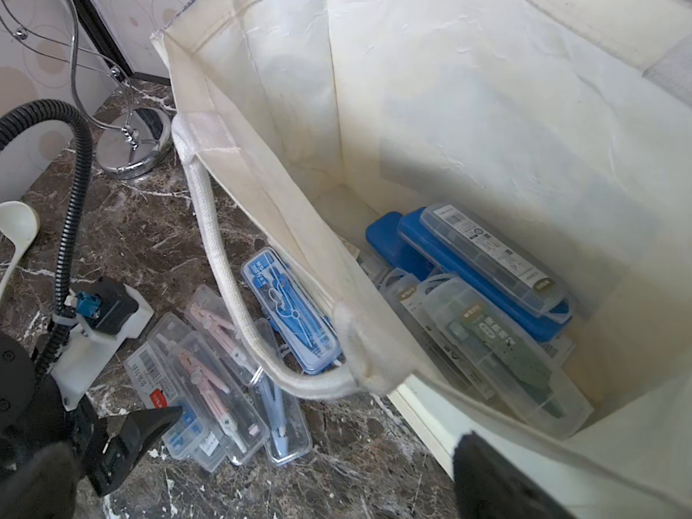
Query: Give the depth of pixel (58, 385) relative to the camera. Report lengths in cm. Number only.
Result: 25.2
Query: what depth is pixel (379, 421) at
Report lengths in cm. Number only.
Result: 40.4
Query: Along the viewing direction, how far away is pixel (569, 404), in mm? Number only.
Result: 328
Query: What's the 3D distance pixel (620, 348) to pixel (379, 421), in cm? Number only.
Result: 19.9
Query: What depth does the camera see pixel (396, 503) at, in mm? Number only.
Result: 373
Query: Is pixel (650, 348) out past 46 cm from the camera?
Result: No.
